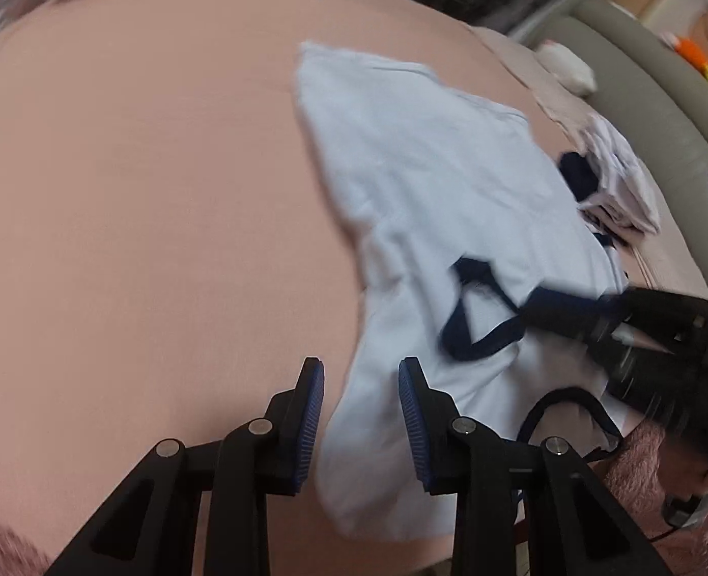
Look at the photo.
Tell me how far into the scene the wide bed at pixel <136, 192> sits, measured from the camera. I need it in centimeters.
15.6 cm.

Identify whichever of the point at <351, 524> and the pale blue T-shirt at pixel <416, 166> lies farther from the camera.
The pale blue T-shirt at pixel <416, 166>.

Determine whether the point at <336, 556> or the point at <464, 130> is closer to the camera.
The point at <336, 556>.

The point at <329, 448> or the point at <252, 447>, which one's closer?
The point at <252, 447>.

